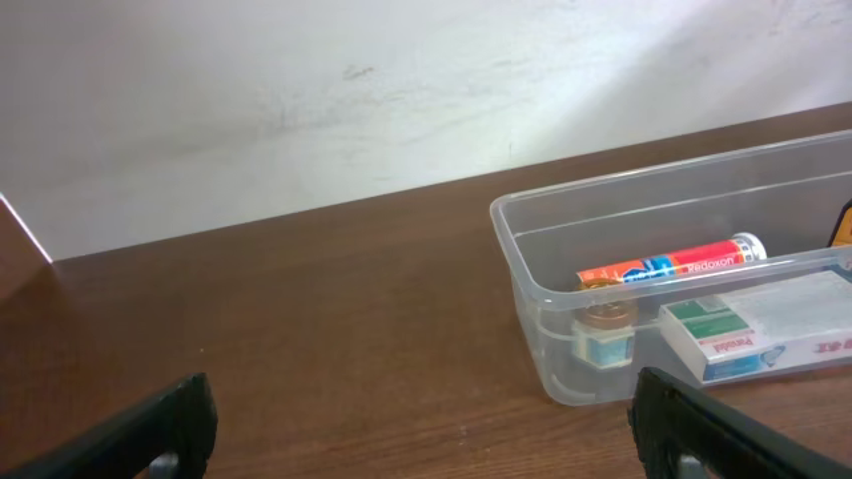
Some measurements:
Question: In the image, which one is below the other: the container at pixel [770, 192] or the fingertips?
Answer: the fingertips

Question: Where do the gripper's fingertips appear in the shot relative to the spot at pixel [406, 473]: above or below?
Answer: above

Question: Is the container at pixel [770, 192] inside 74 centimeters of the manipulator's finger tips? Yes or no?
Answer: yes

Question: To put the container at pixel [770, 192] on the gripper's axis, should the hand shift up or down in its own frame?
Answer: down

